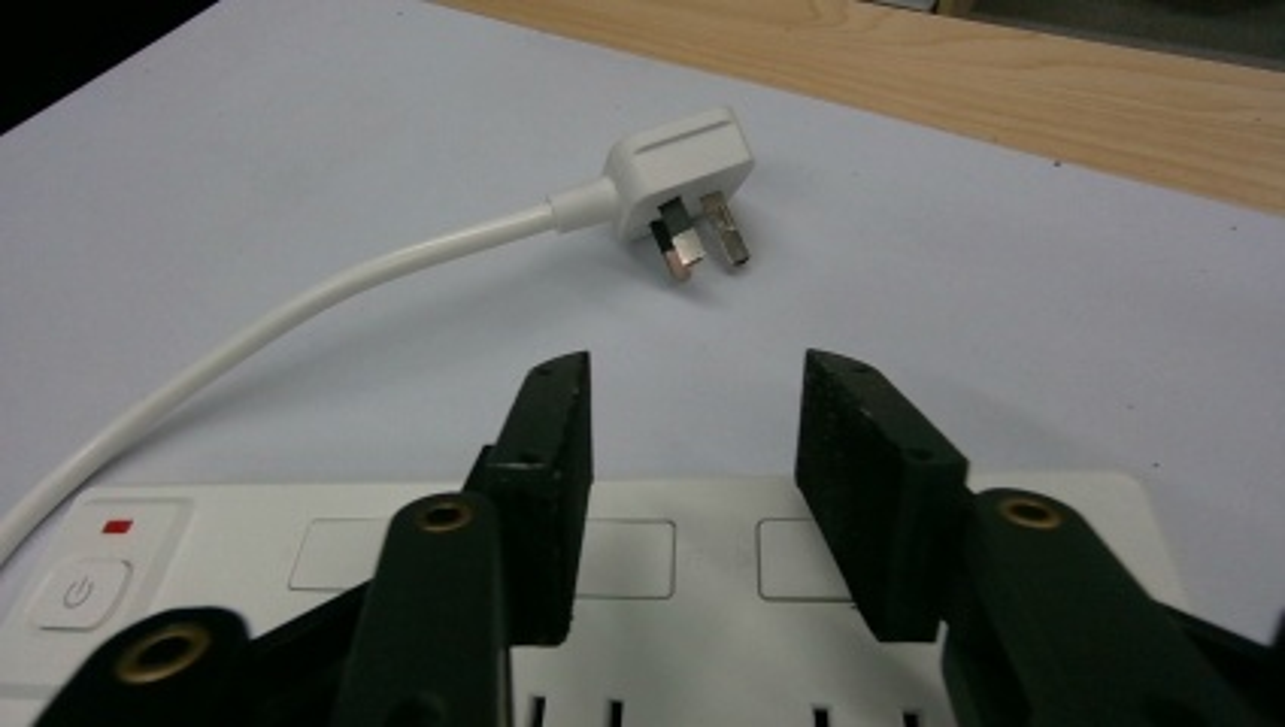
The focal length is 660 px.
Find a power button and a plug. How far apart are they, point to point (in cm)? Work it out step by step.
Power button: pixel (83, 589), depth: about 12.9 cm
Plug: pixel (680, 165), depth: about 16.3 cm
Offset across the image: about 15.2 cm
Depth offset = 16.3 - 12.9 = 3.4 cm
Straight-line distance = sqrt(offset across the image^2 + depth offset^2) = sqrt(15.2^2 + 3.4^2) = 15.6 cm
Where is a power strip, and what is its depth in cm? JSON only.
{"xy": [719, 637], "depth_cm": 10.6}
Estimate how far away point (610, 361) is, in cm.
17.2
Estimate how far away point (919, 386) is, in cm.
15.3
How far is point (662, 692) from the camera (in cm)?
10.3
